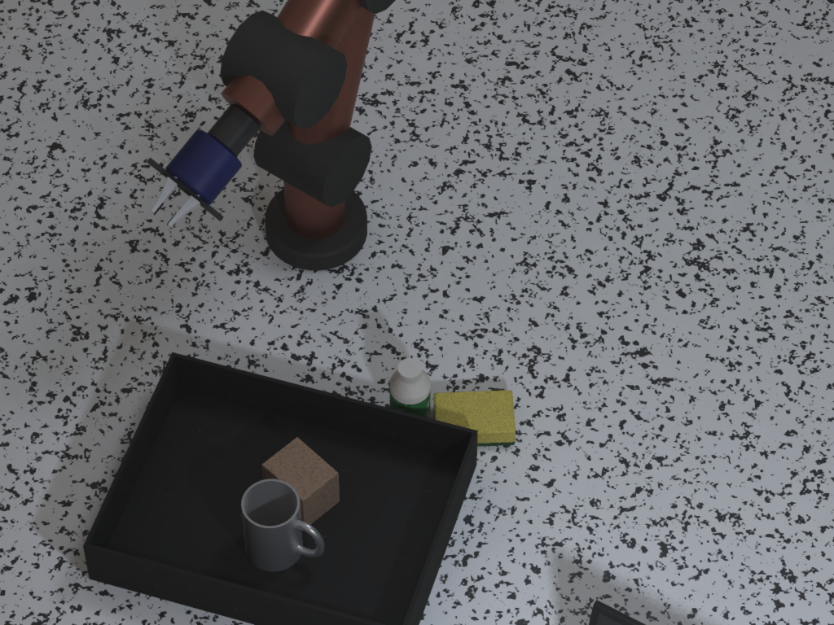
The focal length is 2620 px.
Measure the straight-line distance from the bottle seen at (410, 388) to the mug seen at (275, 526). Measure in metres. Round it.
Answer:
0.3 metres
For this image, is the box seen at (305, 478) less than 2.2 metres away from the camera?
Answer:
nope
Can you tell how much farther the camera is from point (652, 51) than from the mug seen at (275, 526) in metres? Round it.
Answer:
0.6 metres
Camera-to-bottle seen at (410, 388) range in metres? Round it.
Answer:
3.2 metres
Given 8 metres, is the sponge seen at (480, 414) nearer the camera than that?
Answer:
yep
